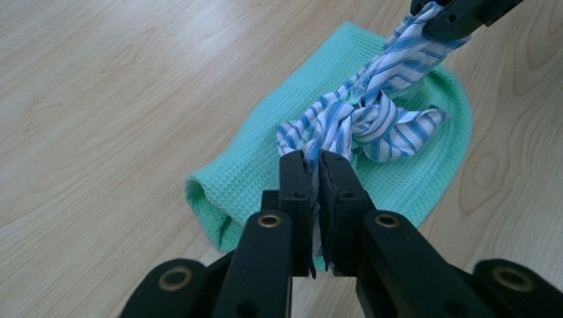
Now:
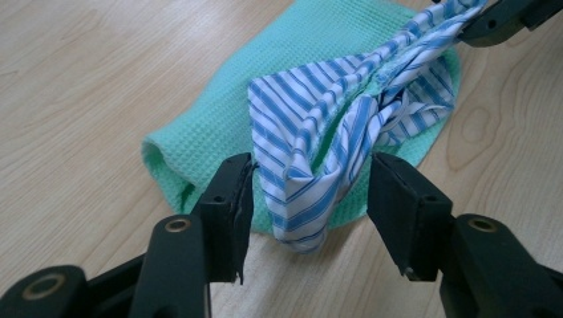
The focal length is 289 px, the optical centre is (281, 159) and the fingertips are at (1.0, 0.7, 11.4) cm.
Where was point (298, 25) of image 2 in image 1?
[323, 72]
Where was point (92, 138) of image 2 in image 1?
[133, 170]
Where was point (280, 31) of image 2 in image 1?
[305, 78]
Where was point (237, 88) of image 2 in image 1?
[267, 132]
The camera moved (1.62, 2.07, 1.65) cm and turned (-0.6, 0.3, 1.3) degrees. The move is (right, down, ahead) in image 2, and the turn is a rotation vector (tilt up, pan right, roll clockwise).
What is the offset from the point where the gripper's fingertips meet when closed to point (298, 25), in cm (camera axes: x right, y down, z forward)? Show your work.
Match in image 1: (323, 72)
Lens distortion: small
Corrected for the turn = (323, 72) rotated by (0.6, -0.3, -1.3) degrees = (320, 68)
Parallax in y = 68 - 25 = 43 px
Pixels from centre = 68 - 159 = -91 px
Depth = (focal length * move down - pixels from centre * move ahead) / parallax = (289 * 2.07 - (-91) * 1.65) / 43 = (598.23 - (-150.15)) / 43 = 748.38 / 43 = 17.4 cm
Right of the camera = (x - centre x) * depth / focal length = (298 - 281) * 17.4 / 289 = 1.0 cm
Down from the camera = (y - centre y) * depth / focal length = (25 - 159) * 17.4 / 289 = -8.1 cm
From the fingertips = (right, down, depth) - fingertips = (1.0, -8.1, 17.4) - (1.0, 0.7, 11.4) = (0.0, -8.8, 6.0) cm
Between the fingers? no
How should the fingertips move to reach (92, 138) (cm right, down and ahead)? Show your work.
Match in image 1: (133, 170)
Lens distortion: small
Corrected for the turn = (133, 170) rotated by (0.6, -0.3, -1.3) degrees = (131, 170)
Parallax in x = 131 - 92 = 39 px
Pixels from centre = 131 - 281 = -150 px
Depth = (focal length * move right - pixels from centre * move ahead) / parallax = (289 * 1.62 - (-150) * 1.65) / 39 = (468.18 - (-247.5)) / 39 = 715.68 / 39 = 18.4 cm
Right of the camera ≈ -12.2 cm
Down from the camera ≈ -1.3 cm
From the fingertips = (right, down, depth) - fingertips = (-12.2, -1.3, 18.4) - (1.0, 0.7, 11.4) = (-13.2, -2.0, 7.0) cm
Between the fingers? no
